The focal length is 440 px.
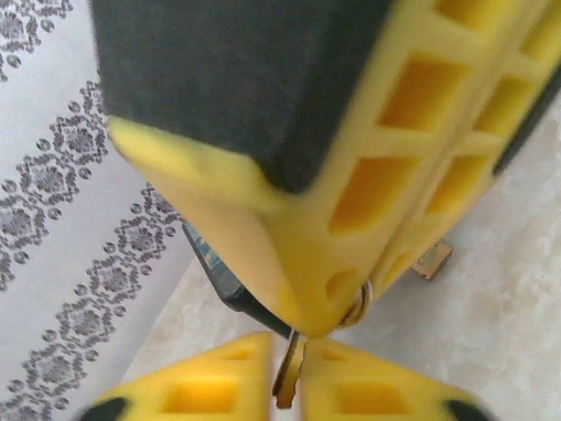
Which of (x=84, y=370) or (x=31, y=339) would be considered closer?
(x=31, y=339)

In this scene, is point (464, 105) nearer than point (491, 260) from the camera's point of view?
Yes

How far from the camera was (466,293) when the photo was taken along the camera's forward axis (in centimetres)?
28.6

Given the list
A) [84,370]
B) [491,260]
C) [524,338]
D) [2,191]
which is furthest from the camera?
[84,370]

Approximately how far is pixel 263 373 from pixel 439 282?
261mm

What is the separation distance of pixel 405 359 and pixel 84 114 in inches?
18.12

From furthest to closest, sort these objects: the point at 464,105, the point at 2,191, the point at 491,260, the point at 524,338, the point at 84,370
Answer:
the point at 84,370 > the point at 2,191 > the point at 491,260 > the point at 524,338 > the point at 464,105

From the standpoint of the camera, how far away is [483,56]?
43 millimetres

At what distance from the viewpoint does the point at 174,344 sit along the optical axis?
50.0 cm

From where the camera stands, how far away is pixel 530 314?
25.1 cm

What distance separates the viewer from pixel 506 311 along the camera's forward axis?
0.261 meters

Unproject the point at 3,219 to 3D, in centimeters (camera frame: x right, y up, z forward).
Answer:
(-31.0, -1.0, 48.3)

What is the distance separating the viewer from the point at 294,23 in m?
0.032

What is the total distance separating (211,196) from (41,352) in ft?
1.831

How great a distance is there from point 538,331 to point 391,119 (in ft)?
0.818

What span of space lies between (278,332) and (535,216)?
20.3cm

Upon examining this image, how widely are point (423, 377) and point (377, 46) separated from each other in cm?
5.8

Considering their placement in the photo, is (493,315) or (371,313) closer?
(493,315)

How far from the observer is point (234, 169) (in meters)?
0.040

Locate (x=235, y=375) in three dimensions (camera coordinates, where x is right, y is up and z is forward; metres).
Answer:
(-0.007, -0.027, 0.072)

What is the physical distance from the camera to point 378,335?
315 mm

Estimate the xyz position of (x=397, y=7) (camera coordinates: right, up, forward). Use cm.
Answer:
(0.9, 1.6, 3.2)

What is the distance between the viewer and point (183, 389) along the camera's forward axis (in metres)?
0.070
